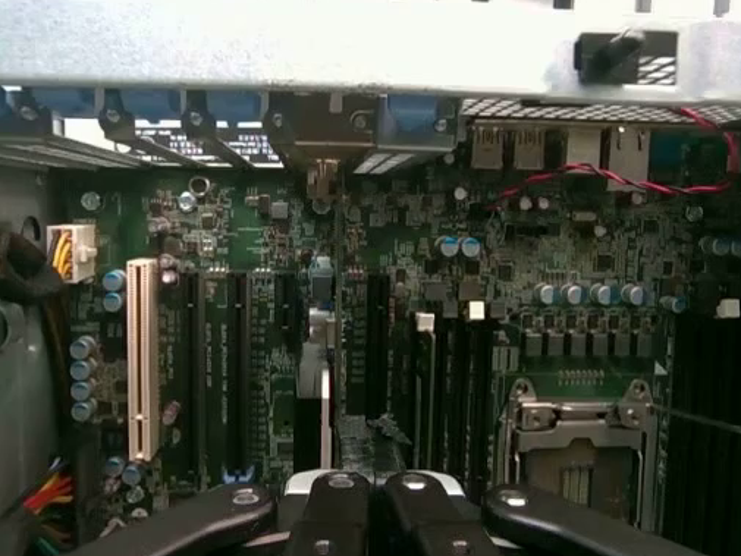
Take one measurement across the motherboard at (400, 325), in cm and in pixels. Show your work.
Physical size ≈ 27.3 cm
Endpoints: (71, 326), (674, 325)
Size in the image = √((674 - 71)² + (326 - 325)²) = 603 px
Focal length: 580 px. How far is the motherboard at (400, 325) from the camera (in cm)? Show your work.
Depth = focal length · physical size / size in the image = 580 · 27.3 / 603 = 26.3 cm
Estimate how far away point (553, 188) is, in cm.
25.6
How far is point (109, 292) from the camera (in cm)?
25.0
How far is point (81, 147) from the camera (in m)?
0.171
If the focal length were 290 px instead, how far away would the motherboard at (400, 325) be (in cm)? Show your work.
Depth = focal length · physical size / size in the image = 290 · 27.3 / 603 = 13.1 cm
